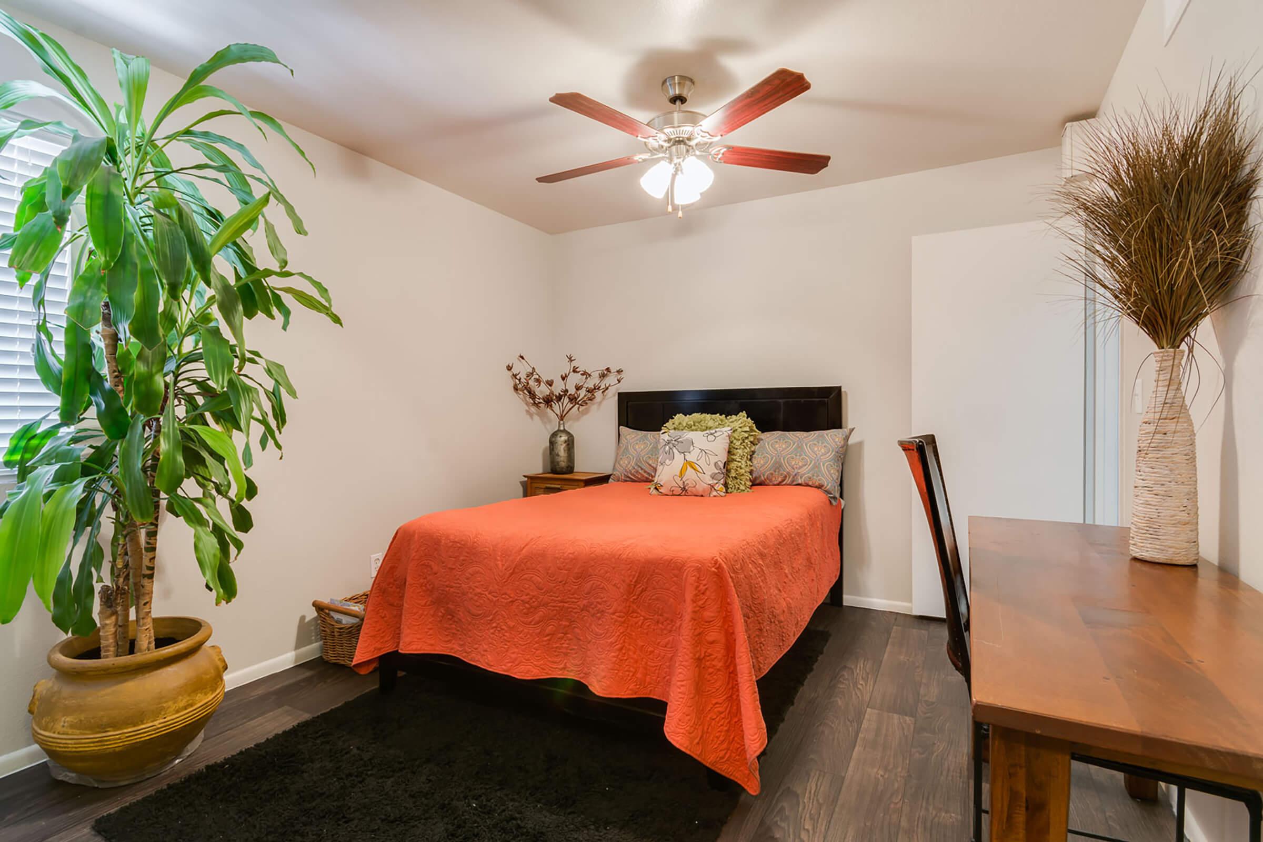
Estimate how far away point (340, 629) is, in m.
2.781
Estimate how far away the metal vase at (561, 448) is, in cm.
435.2
